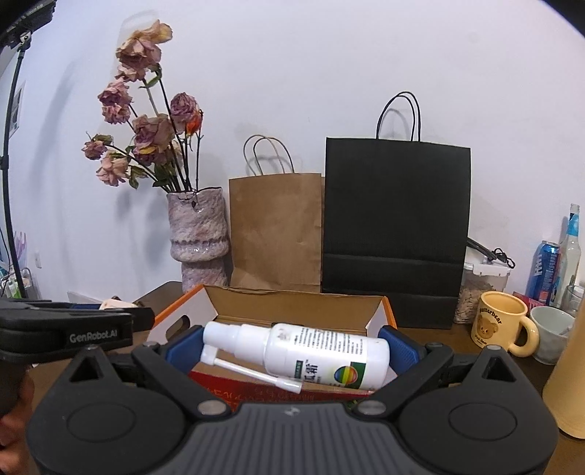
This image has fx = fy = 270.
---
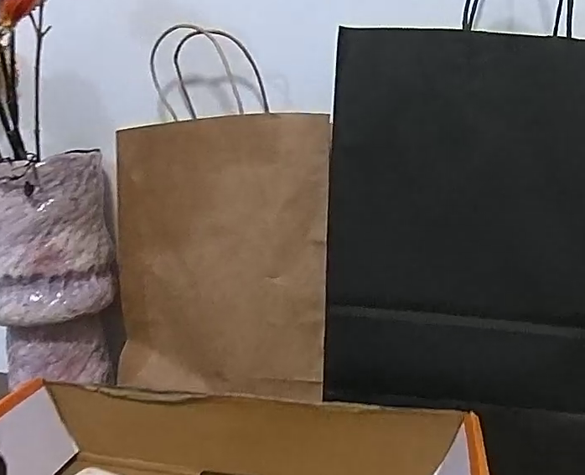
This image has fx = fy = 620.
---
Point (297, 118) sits fifty-one centimetres from the camera.
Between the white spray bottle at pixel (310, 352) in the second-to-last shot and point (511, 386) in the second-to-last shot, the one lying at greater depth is the white spray bottle at pixel (310, 352) in the second-to-last shot.
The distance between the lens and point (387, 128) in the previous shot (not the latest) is forty-nine centimetres.
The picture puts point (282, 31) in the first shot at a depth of forty-six centimetres.
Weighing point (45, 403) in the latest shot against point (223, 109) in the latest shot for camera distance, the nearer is point (45, 403) in the latest shot.
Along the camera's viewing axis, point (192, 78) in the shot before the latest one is fifty-five centimetres out.
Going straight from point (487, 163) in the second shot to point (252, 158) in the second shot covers twenty centimetres.
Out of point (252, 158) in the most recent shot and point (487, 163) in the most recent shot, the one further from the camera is point (252, 158) in the most recent shot.
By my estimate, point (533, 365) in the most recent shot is forty-two centimetres from the camera.
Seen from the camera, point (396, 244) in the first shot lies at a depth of forty-five centimetres.
